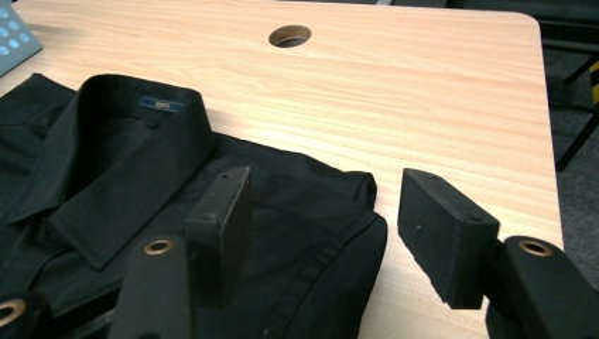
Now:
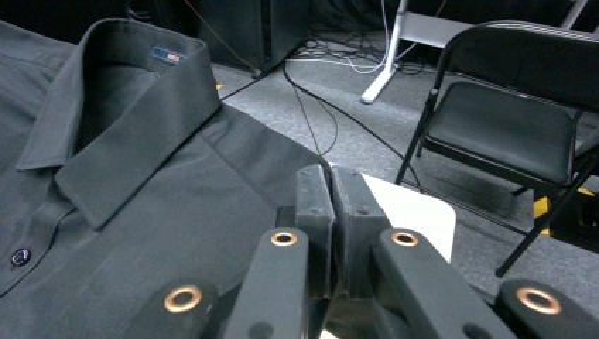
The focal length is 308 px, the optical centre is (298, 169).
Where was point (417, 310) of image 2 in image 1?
on the gripper
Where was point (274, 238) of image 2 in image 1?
on the gripper
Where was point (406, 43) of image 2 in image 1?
out of view
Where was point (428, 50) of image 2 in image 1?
out of view
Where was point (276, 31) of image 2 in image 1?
out of view
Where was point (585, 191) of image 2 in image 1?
out of view
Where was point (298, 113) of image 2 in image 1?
hidden
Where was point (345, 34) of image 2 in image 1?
out of view
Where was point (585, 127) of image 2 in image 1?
out of view
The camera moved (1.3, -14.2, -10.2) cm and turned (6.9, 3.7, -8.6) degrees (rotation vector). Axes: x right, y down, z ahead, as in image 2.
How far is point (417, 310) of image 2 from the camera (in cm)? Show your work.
Same point in image 1: it moves with the camera, so can't triangulate
Depth by eye ≈ 5.1 cm
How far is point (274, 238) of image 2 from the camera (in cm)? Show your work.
Same point in image 1: it moves with the camera, so can't triangulate
Depth by eye ≈ 7.2 cm
